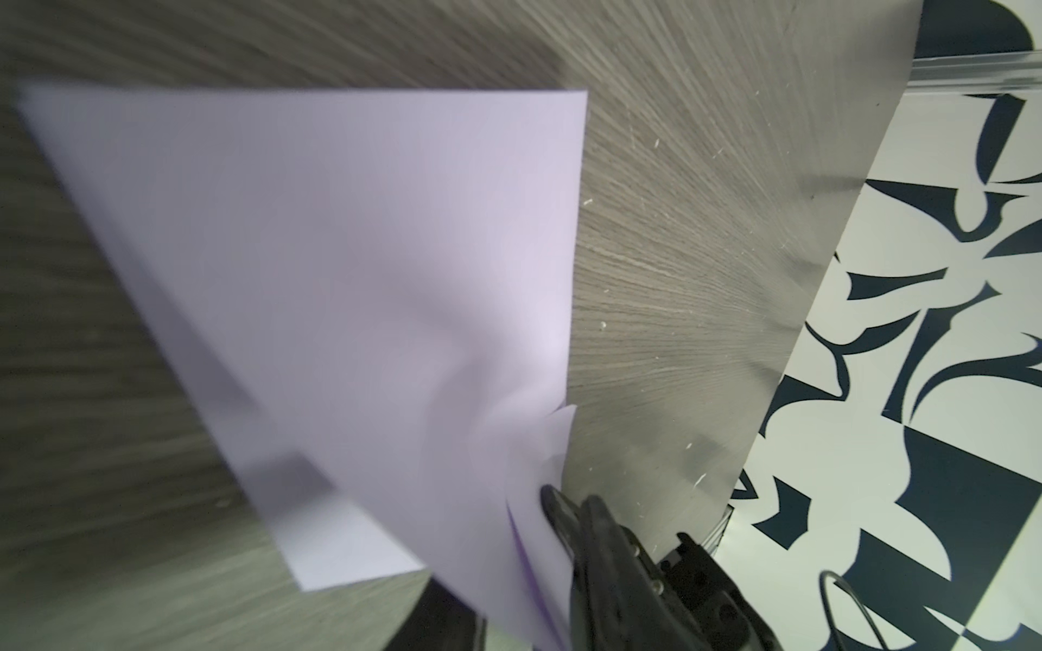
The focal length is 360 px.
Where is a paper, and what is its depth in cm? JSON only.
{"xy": [338, 238], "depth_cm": 7.4}
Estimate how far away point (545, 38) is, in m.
0.091
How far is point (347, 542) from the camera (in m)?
0.100
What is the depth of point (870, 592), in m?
0.548
